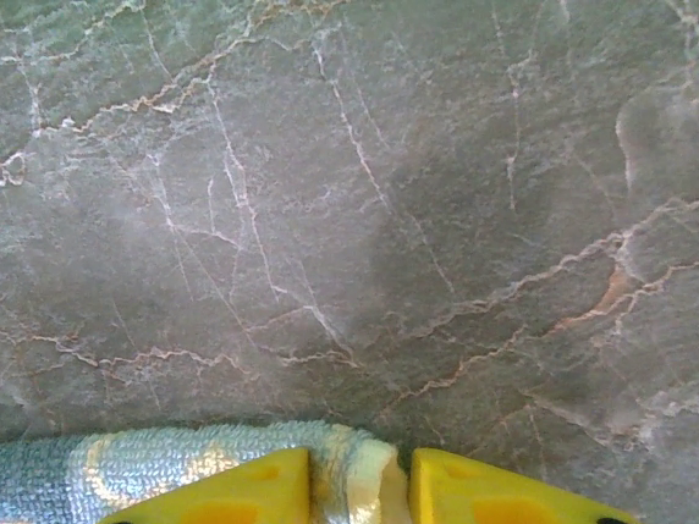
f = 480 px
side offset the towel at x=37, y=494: Left by 2.8 inches.
